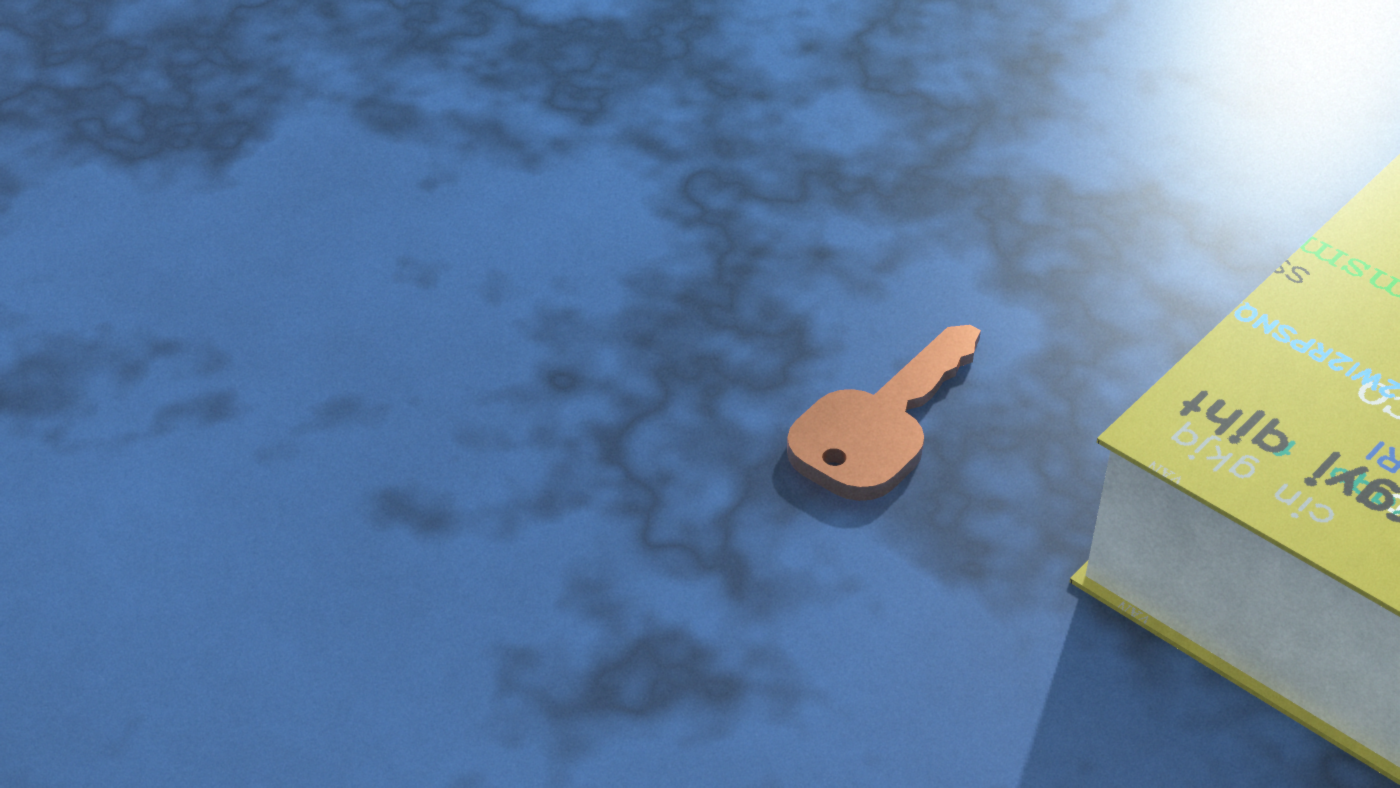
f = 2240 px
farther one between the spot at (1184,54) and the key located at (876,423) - The spot at (1184,54).
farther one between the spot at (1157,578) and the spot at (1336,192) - The spot at (1336,192).
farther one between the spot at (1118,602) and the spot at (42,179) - The spot at (42,179).
